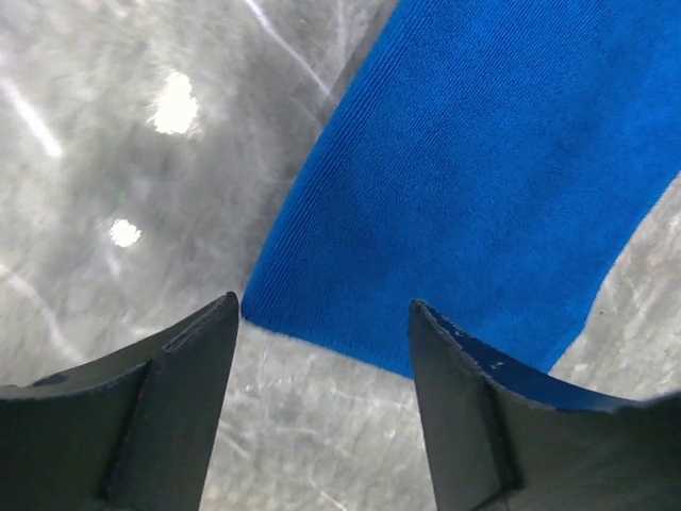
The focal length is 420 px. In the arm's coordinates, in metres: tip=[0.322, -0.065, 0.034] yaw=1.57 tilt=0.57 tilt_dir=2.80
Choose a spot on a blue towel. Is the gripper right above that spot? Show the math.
Blue towel: at (495, 153)
Spot straight below the gripper: (317, 294)
Gap right in the picture ≈ 0.071 m
Gap up in the picture ≈ 0.051 m
Picture right, in the arm's axes = (cos(yaw), sin(yaw)) = (cos(1.57), sin(1.57)) = (0.001, 1.000)
Picture up, in the arm's axes = (-sin(yaw), cos(yaw)) = (-1.000, 0.001)
Move = gap right * picture right + gap up * picture up = 0.071 * (0.001, 1.000) + 0.051 * (-1.000, 0.001) = (-0.051, 0.071) m
New position = tip + move = (0.322, -0.065) + (-0.051, 0.071) = (0.271, 0.006) m
Length of the move = sqrt((-0.051)^2 + 0.071^2) = 0.087 m
Lined up (within 0.02 m)? 0.087 >= 0.02, so no
